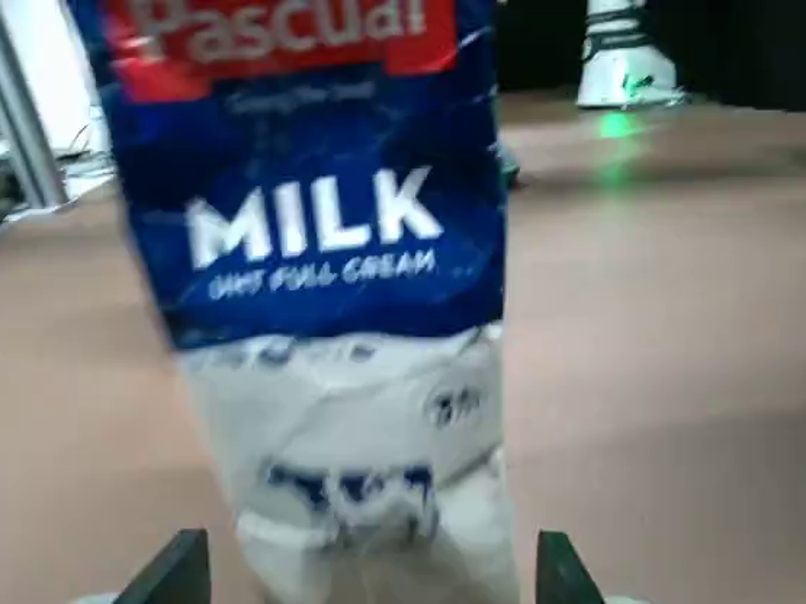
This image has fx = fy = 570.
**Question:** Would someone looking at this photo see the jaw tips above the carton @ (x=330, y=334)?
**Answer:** No.

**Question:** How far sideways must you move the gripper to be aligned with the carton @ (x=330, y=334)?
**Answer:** Best guess: 0.8 cm to the left.

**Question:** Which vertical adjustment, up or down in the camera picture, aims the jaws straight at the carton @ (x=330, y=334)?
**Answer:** Up in the wrist-cam view.

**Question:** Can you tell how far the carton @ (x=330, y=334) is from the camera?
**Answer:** Roughly 12.3 cm.

